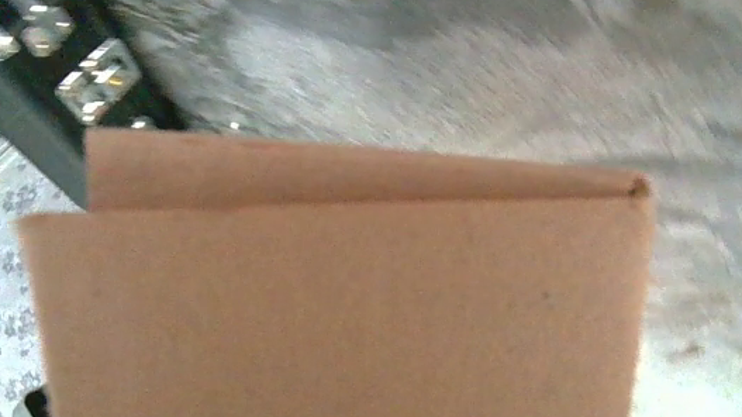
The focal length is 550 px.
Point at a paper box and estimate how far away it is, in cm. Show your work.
Position in the image: (342, 368)
Endpoints: (47, 375), (628, 406)
Size in pixels = √((628 − 47)² + (406 − 375)²) = 582 px
True size ≈ 5.3 cm
Depth = focal length × true size / size in pixels = 550 × 5.3 / 582 = 5.0 cm
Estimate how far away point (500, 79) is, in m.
0.154
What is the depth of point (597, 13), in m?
0.120
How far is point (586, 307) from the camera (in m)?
0.050
